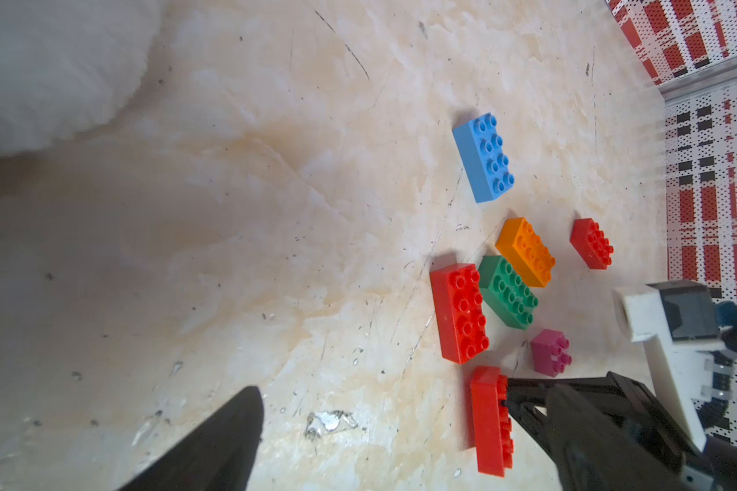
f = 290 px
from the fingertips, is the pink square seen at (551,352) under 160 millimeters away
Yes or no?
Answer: No.
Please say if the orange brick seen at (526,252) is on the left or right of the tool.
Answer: Right.
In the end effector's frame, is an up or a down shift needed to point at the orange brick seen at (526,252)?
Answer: Down.
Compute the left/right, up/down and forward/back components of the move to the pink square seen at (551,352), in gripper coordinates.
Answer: Right: 14.3 centimeters, down: 13.5 centimeters, forward: 14.5 centimeters.
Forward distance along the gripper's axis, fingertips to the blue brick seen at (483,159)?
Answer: 17.9 centimeters.
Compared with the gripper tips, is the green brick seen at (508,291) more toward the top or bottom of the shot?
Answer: Top.
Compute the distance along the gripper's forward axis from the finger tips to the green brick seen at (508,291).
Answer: 13.6 centimeters.
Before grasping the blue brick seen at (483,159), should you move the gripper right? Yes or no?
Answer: Yes.
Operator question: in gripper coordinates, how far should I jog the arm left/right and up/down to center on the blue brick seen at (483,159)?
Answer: Right: 6.6 centimeters, up: 3.2 centimeters.
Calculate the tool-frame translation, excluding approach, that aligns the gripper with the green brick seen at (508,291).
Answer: Right: 8.7 centimeters, down: 6.0 centimeters.
